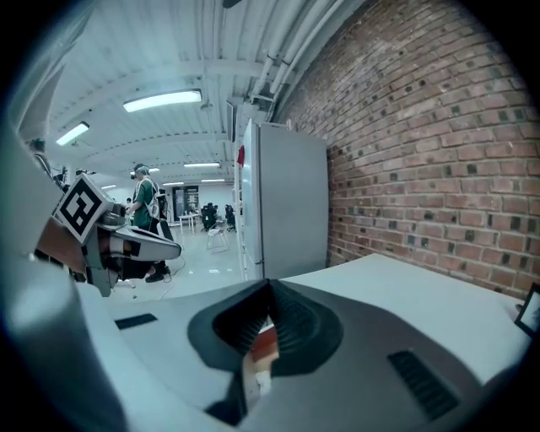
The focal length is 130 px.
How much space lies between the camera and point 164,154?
330.7 centimetres

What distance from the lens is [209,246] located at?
10.356ft

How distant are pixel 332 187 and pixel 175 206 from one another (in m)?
5.051

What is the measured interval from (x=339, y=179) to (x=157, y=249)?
3.277ft

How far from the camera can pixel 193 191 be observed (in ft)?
13.743

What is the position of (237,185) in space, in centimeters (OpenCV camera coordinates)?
(-31.8, -33.1, 117.5)

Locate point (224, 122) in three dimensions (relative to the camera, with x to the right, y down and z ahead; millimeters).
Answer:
(-1070, -2228, 2413)

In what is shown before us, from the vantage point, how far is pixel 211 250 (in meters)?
2.908

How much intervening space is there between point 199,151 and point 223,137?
54.89 inches

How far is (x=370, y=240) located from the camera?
0.621 m

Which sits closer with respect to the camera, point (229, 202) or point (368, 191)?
point (368, 191)

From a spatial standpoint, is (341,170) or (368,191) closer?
(368,191)

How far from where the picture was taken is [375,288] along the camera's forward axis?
0.323m

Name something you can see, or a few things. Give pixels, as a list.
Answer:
- brown drawer (263, 344)

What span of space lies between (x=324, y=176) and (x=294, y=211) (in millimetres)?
348

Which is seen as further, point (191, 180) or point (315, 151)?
point (191, 180)

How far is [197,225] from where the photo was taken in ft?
14.661

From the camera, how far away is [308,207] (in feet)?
2.657
